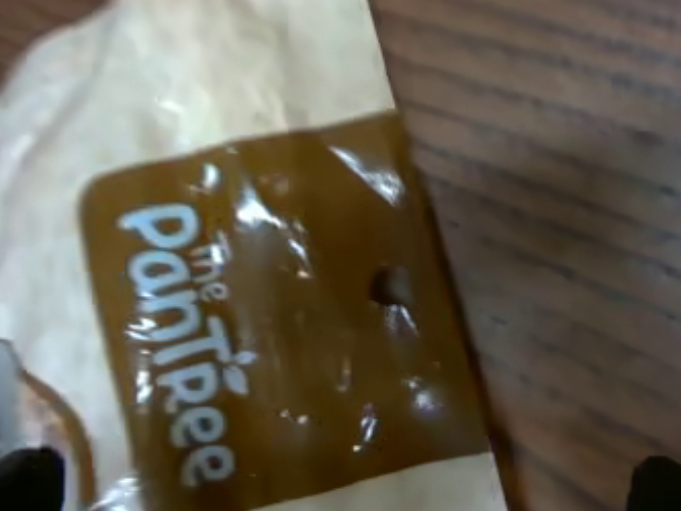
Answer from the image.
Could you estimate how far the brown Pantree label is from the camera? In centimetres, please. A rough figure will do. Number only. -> 13
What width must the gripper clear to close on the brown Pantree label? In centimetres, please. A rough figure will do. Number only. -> 7
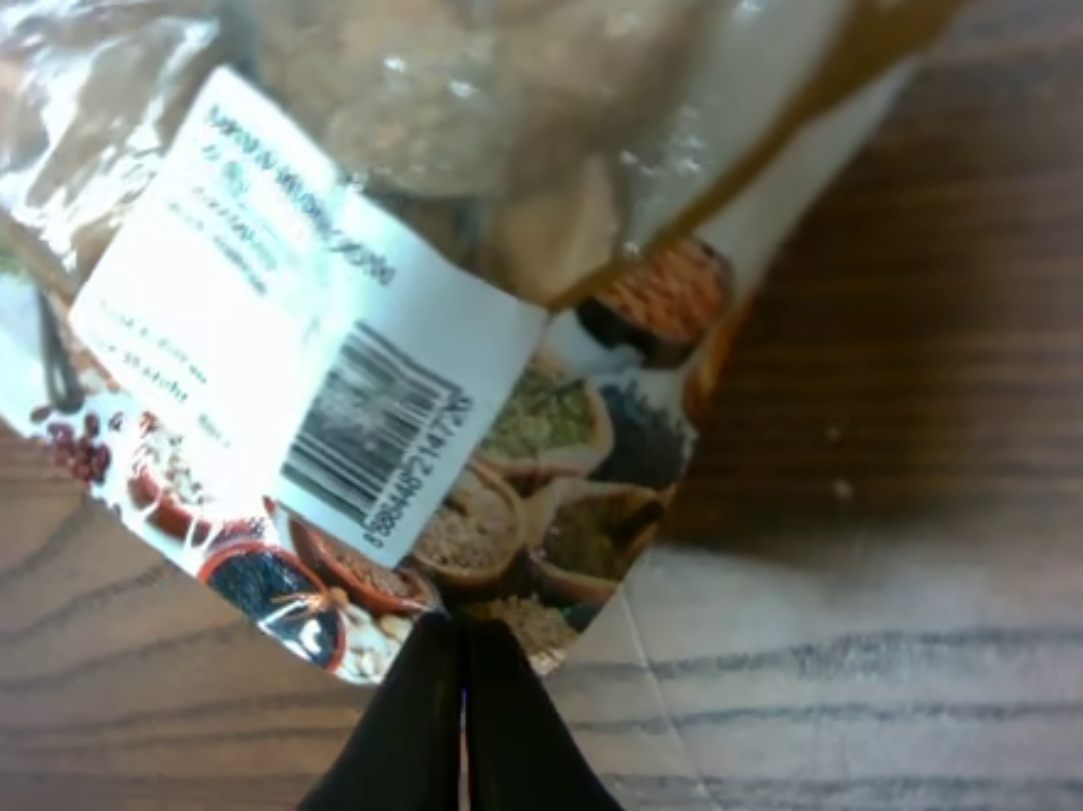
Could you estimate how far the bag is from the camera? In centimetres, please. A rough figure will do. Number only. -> 8
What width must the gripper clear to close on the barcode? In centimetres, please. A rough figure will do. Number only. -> 1
